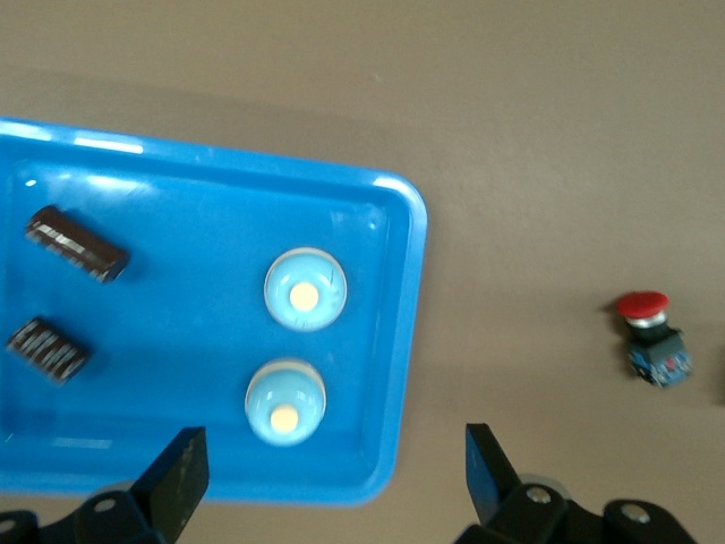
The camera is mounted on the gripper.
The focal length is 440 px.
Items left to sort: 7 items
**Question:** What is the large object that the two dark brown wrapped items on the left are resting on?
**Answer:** A blue tray

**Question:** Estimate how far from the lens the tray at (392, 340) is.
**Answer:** 0.34 metres.

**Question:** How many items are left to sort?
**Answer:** There are 7 items left to sort.

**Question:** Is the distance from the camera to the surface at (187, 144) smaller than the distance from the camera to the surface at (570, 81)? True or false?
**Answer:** True.

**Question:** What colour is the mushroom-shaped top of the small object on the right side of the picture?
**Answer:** The mushroom-shaped top is red.

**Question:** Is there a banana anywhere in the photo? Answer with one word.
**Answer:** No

